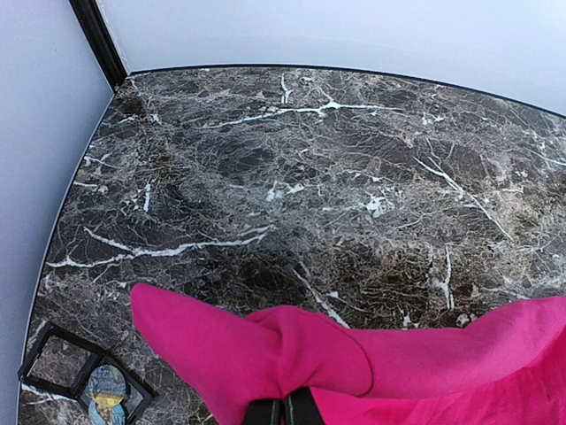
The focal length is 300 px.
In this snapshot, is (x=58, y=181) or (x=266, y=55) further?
(x=266, y=55)

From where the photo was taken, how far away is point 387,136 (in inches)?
14.69

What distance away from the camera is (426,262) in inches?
11.59

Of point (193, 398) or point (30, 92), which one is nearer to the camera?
point (193, 398)

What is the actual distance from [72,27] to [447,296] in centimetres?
64.2

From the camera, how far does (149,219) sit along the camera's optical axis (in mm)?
329

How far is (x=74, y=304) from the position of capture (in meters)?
0.282

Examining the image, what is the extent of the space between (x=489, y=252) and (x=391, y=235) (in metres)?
0.131

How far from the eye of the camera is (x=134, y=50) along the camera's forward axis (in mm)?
451

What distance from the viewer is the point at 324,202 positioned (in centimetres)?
33.1

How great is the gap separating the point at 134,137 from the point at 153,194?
108 mm

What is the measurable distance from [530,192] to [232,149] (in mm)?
426

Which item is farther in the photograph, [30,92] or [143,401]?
[30,92]

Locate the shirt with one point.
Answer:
(398, 364)

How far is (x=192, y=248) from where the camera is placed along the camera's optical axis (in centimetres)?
31.1

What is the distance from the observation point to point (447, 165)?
0.351 meters

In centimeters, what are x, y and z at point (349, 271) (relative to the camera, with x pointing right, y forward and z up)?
(7.4, 29.4, -5.8)

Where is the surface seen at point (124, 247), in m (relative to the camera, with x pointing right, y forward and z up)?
(-0.171, 0.313, -0.038)
